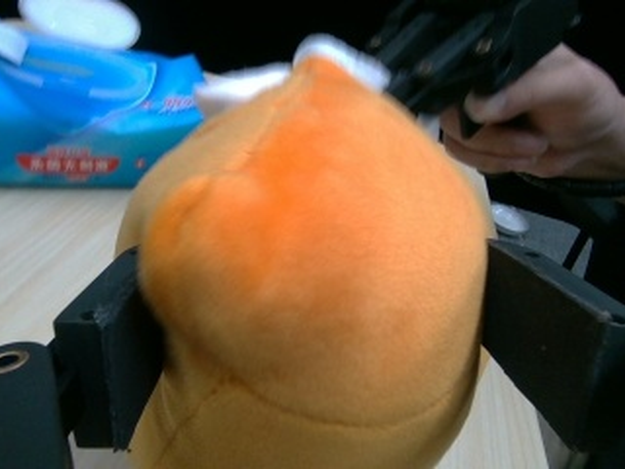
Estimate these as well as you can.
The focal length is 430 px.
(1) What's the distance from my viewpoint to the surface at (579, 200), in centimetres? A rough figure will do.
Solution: Maybe 38 centimetres.
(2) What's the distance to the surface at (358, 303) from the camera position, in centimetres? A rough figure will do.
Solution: Estimated at 7 centimetres.
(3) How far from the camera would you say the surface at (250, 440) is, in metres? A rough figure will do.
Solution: 0.07 metres or so.
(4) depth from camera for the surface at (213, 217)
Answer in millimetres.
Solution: Roughly 68 millimetres from the viewpoint.
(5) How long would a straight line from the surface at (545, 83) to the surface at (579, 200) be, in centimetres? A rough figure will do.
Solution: 24 centimetres or so.
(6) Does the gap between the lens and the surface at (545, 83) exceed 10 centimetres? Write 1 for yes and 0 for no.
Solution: 1
